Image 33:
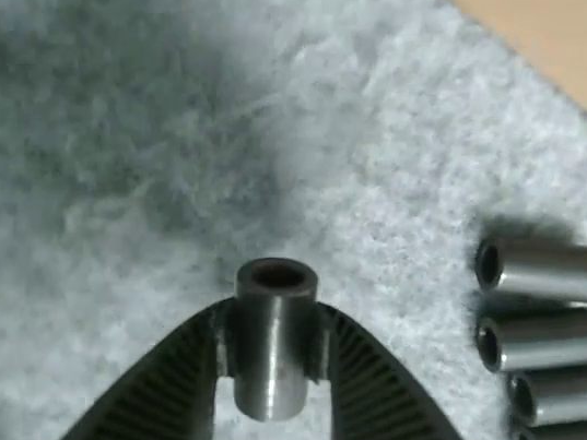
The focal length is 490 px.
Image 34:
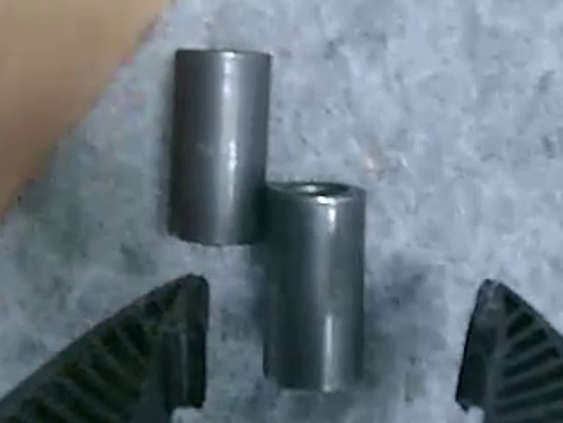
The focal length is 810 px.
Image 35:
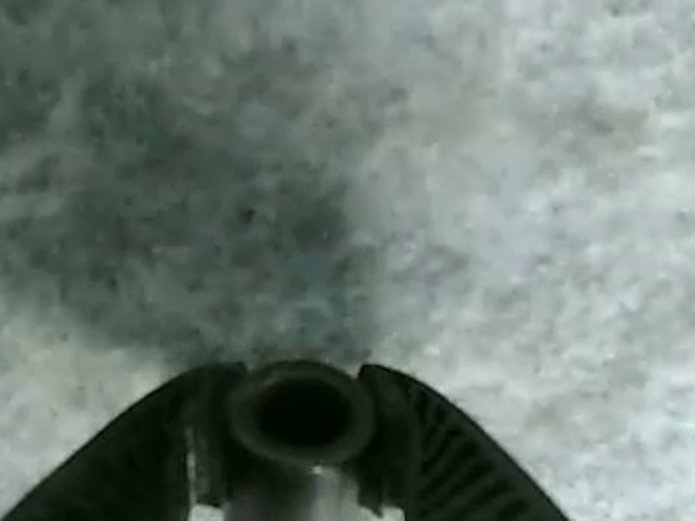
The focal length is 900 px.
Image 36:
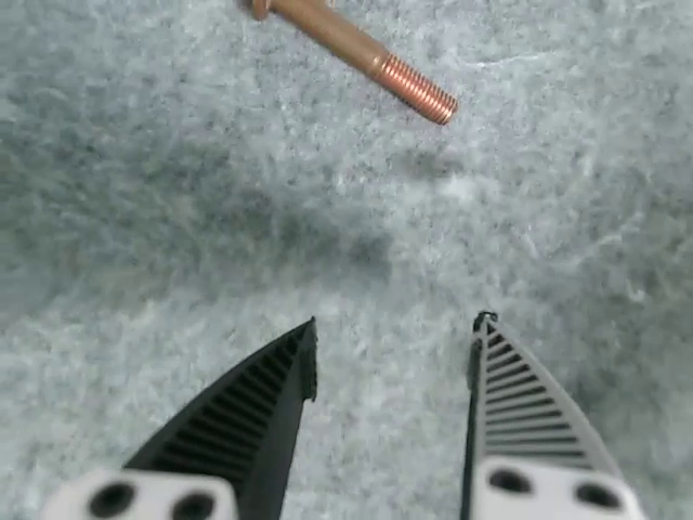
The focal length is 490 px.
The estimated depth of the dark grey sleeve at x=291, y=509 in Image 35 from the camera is 104 mm.
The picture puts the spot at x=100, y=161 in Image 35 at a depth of 120 mm.
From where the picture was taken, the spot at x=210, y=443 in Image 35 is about 108 mm away.
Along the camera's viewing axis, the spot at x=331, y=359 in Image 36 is 156 mm out.
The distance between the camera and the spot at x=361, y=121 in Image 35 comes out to 118 mm.
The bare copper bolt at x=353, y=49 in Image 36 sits 150 mm from the camera.
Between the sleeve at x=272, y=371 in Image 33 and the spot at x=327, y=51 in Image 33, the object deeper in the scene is the spot at x=327, y=51 in Image 33.
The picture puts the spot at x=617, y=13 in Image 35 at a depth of 112 mm.
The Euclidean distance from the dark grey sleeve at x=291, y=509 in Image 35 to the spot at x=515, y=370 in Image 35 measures 43 mm.
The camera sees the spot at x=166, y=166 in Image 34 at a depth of 169 mm.
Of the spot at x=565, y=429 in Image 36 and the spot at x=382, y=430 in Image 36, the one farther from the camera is the spot at x=382, y=430 in Image 36.
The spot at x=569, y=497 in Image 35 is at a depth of 140 mm.
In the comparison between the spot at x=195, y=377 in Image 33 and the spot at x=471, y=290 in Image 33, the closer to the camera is the spot at x=195, y=377 in Image 33.
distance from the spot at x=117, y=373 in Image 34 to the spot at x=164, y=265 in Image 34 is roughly 68 mm
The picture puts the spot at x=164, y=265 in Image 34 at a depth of 172 mm.
